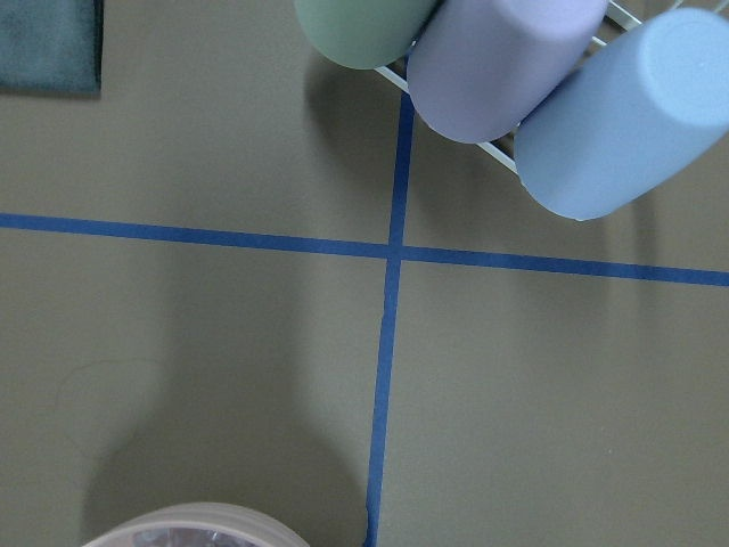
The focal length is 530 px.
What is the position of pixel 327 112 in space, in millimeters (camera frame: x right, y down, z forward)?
(-27, -112, 369)

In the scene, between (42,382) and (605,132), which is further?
(42,382)

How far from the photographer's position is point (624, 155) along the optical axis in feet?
0.771

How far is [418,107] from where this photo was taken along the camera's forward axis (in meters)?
0.303

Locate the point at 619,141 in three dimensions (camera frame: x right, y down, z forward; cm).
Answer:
(11.1, -5.7, 23.1)

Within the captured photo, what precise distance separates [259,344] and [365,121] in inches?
6.83

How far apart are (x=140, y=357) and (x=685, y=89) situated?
1.161 feet

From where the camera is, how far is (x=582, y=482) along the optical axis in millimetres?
370

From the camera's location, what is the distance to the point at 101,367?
1.217ft

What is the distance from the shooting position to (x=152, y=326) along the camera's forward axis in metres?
0.371

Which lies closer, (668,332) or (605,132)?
(605,132)

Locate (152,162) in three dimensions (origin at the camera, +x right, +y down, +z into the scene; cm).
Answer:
(-15.0, -7.7, 37.0)

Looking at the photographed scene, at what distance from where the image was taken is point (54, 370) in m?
0.371

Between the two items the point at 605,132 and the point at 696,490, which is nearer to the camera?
the point at 605,132

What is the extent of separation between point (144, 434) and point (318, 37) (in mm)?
289

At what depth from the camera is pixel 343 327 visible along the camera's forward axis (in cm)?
37.0

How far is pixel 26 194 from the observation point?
0.370m

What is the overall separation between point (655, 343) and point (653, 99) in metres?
0.218

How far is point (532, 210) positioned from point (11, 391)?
1.275ft

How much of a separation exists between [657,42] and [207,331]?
309 millimetres

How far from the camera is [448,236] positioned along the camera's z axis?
370mm
